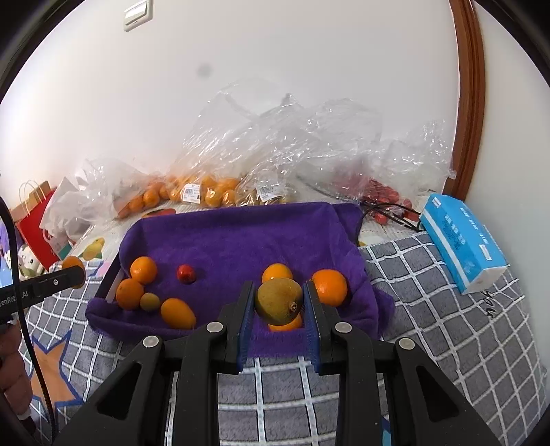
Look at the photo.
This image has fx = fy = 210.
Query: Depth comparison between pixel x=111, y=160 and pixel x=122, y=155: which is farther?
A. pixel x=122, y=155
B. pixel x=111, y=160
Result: A
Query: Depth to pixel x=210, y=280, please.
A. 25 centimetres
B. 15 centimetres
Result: A
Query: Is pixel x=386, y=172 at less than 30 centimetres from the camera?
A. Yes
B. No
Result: B
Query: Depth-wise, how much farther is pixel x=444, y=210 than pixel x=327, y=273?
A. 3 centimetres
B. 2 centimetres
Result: A
